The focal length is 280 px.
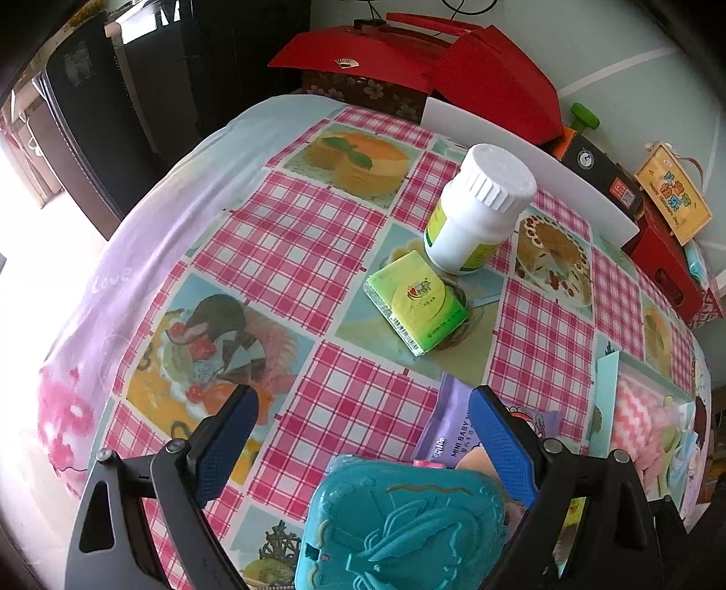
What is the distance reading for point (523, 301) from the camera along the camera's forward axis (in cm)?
21.8

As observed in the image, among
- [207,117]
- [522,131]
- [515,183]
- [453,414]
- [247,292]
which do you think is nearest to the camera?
[515,183]

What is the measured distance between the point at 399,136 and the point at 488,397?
1.006ft

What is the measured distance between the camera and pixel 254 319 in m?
0.184

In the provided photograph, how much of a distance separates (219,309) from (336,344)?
0.088m

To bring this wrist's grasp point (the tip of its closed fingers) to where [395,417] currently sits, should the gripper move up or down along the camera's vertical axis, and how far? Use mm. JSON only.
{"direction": "down", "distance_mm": 34}

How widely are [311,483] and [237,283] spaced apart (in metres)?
0.148

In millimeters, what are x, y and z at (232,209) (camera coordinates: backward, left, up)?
(-215, 114, 90)

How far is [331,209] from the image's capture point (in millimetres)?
228

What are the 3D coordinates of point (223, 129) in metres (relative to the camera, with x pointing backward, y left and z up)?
(-0.265, 0.176, 0.232)

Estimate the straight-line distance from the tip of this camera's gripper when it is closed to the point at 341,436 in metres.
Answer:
0.057

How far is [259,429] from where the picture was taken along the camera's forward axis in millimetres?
158

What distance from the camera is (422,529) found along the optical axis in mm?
74

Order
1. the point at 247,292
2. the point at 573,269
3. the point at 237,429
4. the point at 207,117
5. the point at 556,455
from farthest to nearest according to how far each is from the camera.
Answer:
1. the point at 207,117
2. the point at 573,269
3. the point at 247,292
4. the point at 237,429
5. the point at 556,455

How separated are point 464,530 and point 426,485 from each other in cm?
2.6

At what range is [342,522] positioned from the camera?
76mm

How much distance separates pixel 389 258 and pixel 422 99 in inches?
15.94

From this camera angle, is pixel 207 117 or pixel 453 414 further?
pixel 207 117

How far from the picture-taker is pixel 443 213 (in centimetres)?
17.6

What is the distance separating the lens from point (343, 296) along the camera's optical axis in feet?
0.658

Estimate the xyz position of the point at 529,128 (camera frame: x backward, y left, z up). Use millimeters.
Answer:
(-270, -232, 254)

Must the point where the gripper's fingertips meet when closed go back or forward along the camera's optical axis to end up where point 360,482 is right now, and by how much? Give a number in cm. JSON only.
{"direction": "back", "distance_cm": 4.7}

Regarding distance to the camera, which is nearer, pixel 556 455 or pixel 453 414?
pixel 556 455

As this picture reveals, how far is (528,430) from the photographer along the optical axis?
76 millimetres

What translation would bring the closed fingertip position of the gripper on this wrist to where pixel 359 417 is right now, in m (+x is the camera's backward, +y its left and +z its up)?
(-0.040, 0.001, -0.033)

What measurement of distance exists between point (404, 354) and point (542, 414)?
10.9cm

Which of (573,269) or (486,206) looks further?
(573,269)
